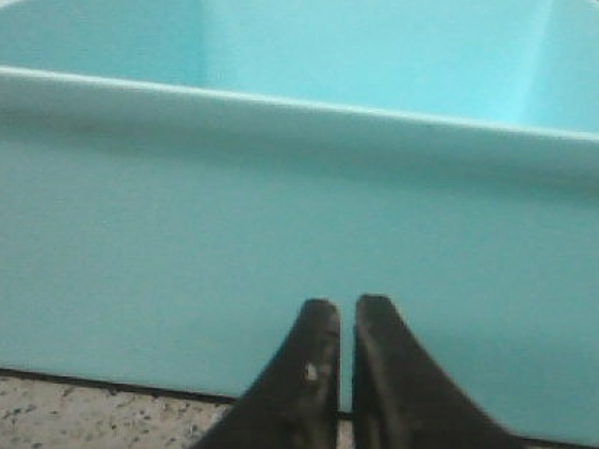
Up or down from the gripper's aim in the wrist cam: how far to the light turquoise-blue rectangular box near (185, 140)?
up 2 cm
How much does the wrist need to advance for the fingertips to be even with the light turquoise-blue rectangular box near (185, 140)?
~7 cm
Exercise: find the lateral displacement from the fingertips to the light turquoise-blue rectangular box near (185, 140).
left 4 cm
